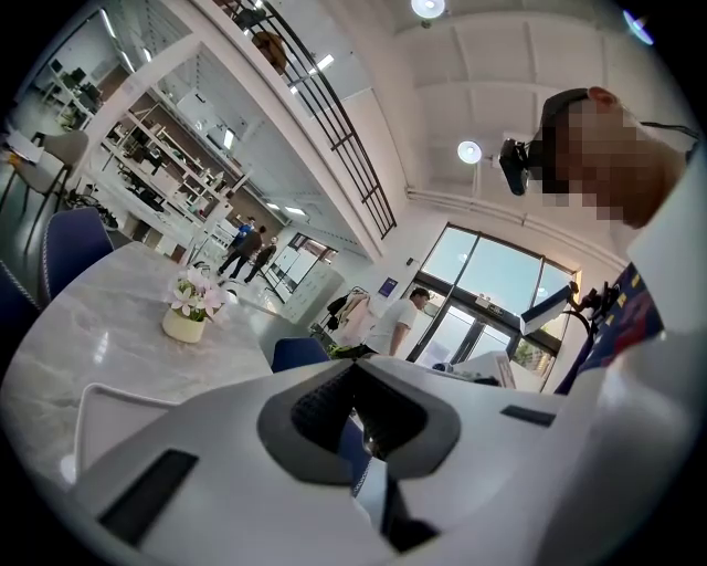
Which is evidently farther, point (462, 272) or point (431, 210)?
point (431, 210)

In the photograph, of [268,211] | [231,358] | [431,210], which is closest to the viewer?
[231,358]

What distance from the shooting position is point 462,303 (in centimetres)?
319.7

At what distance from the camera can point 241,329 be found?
65.4 centimetres

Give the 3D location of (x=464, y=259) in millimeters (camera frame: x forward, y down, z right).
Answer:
(3588, -508, 2724)

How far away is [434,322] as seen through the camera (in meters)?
3.274

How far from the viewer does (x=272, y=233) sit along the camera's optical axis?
553.9 cm

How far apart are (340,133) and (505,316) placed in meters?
4.763

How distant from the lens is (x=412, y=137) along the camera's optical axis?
3320mm

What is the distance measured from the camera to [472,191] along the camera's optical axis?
11.880 ft

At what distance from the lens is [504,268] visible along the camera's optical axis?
306.1 centimetres

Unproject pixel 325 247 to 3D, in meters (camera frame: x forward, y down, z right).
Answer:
(5.379, -1.087, -0.865)

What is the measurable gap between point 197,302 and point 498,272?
4.637m

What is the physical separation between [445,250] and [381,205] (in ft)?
6.520

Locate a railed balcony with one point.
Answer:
(331, 122)

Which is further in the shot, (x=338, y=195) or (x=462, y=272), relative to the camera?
(x=462, y=272)

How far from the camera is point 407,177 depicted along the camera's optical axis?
4.212m

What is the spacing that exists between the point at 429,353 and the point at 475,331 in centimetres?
105.7
